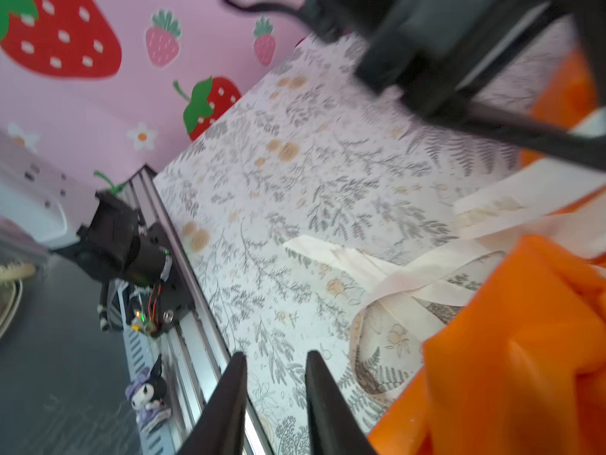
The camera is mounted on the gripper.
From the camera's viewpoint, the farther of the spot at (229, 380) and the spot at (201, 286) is the spot at (201, 286).
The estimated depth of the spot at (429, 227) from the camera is 29 centimeters.
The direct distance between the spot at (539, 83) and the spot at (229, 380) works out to 45 centimeters.
